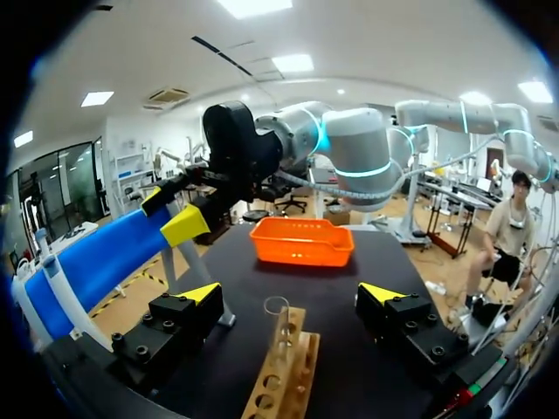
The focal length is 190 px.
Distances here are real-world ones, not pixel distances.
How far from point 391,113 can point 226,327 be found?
19.310 feet

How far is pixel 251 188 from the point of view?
0.186 metres

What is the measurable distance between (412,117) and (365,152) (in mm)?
370

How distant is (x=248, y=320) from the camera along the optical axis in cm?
33.9

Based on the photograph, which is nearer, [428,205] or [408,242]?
[408,242]

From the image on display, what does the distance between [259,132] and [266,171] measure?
54 millimetres

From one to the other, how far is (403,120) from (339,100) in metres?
4.994

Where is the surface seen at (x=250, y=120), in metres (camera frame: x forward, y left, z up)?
(0.183, 0.043, 0.109)

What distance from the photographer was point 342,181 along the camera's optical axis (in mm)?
294

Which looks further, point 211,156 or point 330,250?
point 330,250

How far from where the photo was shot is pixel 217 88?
3.120m

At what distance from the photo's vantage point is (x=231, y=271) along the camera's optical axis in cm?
49.6

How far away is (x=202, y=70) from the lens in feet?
6.764

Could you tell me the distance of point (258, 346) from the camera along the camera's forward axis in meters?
0.280

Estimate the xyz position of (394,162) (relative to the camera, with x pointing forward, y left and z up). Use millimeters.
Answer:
(281, -188, 99)

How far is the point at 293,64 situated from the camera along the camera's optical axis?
2250 mm

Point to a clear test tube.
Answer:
(277, 326)

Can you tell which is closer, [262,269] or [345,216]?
[262,269]
